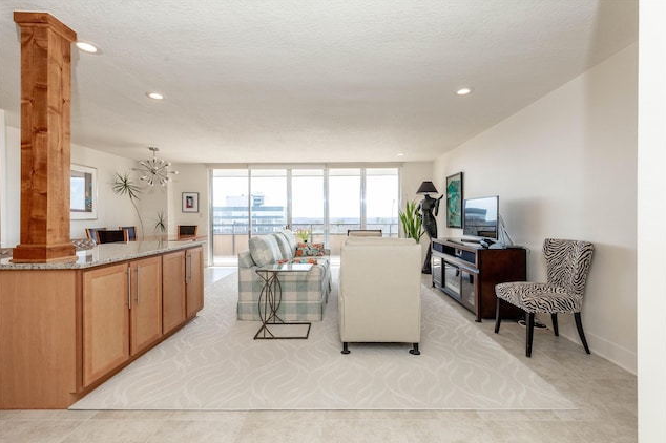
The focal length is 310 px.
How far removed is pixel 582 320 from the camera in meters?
2.78

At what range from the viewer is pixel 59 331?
72.8 inches

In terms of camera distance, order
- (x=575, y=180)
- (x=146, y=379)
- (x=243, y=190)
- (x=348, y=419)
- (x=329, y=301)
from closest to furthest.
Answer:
1. (x=348, y=419)
2. (x=146, y=379)
3. (x=575, y=180)
4. (x=329, y=301)
5. (x=243, y=190)

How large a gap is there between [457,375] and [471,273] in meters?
1.59

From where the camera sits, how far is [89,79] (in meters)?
2.80

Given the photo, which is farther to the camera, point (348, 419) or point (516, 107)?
point (516, 107)

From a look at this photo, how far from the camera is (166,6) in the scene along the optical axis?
180 cm

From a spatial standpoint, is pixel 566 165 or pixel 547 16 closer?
pixel 547 16

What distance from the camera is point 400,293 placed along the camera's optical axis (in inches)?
101

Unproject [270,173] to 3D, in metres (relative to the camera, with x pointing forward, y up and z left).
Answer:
(7.41, 1.16, 1.52)

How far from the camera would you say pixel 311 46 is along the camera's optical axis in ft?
7.31

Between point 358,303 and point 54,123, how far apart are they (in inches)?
98.7

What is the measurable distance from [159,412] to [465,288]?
3.31 metres

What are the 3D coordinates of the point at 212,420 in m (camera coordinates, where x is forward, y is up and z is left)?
(1.74, -1.14, 0.69)

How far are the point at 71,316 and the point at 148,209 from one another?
5.84 metres

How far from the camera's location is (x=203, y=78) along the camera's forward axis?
2.74 metres

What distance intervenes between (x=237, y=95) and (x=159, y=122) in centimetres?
160

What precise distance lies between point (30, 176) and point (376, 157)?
18.2ft

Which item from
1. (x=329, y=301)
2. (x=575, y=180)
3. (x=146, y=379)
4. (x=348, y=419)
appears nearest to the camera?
(x=348, y=419)

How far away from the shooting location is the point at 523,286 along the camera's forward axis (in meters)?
2.79

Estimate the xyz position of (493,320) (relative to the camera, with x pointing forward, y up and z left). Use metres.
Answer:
(3.41, -1.11, -1.79)

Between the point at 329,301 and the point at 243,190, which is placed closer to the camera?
the point at 329,301

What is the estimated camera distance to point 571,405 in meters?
1.85
